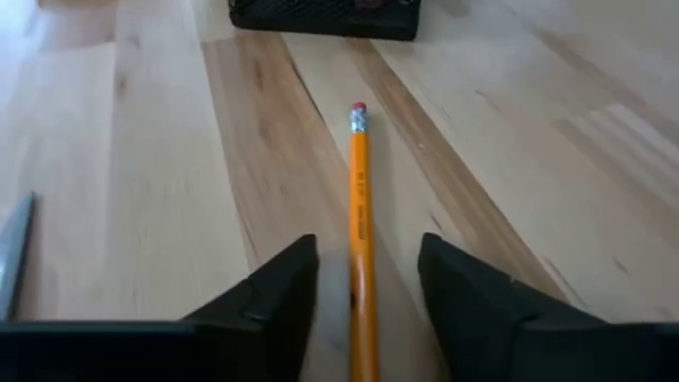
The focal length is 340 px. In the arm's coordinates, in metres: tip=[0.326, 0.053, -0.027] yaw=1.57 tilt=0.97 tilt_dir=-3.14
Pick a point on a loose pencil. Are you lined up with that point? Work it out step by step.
Loose pencil: pixel (361, 212)
Where the gripper would land if lowered vertically: (373, 253)
Offset right in the picture ≈ -0.004 m
Offset up in the picture ≈ 0.006 m
Picture right, in the arm's axes = (cos(yaw), sin(yaw)) = (cos(1.57), sin(1.57)) = (0.001, 1.000)
Picture up, in the arm's axes = (-sin(yaw), cos(yaw)) = (-1.000, 0.001)
Move = offset right × picture right + offset up × picture up = -0.004 × (0.001, 1.000) + 0.006 × (-1.000, 0.001) = (-0.006, -0.004) m
Target = tip + move = (0.326, 0.053) + (-0.006, -0.004) = (0.320, 0.049) m
Length of the move = √((-0.006)² + (-0.004)²) = 0.007 m
Lined up (within 0.02 m)? 0.007 < 0.02, so yes
